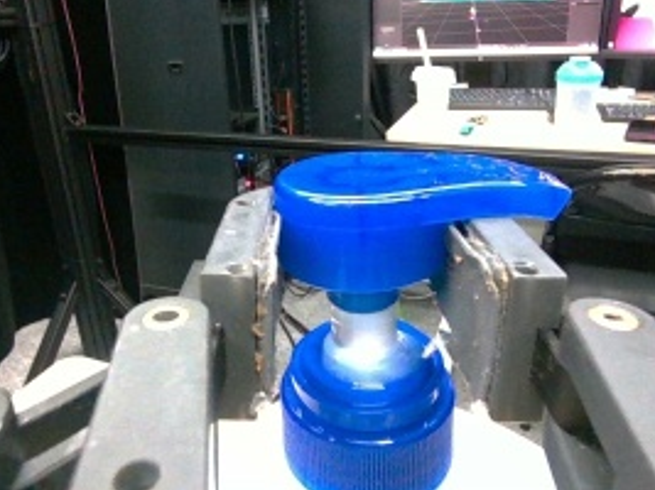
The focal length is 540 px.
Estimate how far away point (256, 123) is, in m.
2.101
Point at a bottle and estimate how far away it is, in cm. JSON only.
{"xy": [580, 74], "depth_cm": 106.7}
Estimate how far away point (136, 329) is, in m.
0.068
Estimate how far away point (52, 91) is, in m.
1.325
